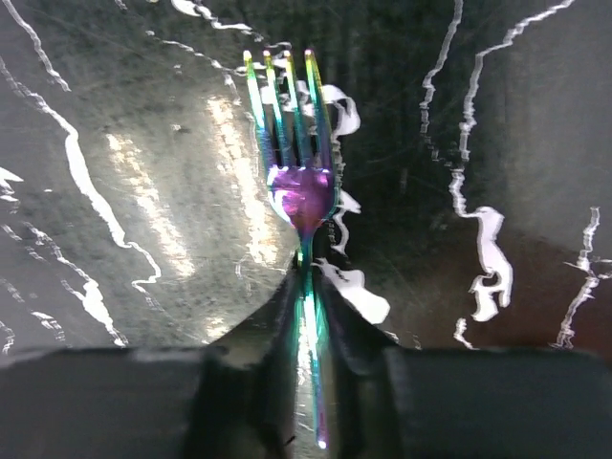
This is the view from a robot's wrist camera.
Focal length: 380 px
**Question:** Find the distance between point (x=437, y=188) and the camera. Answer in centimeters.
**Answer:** 12.1 cm from the camera.

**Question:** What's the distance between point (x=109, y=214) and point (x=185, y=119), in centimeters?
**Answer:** roughly 5.6 cm

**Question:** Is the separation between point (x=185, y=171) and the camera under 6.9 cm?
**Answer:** nope

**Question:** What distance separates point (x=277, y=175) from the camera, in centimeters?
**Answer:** About 11.7 cm.

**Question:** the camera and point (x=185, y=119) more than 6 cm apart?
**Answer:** yep

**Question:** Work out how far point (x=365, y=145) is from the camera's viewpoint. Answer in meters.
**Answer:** Roughly 0.117 m.

